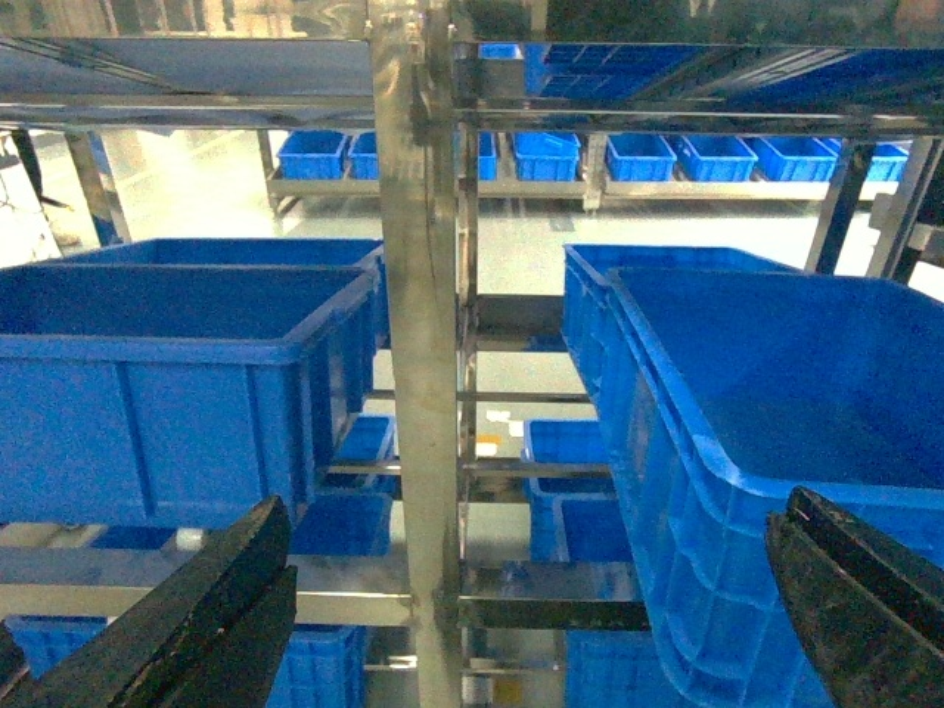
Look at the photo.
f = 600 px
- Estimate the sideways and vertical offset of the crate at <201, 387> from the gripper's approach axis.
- 8.9 in to the left / 7.0 in down
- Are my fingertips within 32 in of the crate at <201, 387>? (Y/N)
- Y
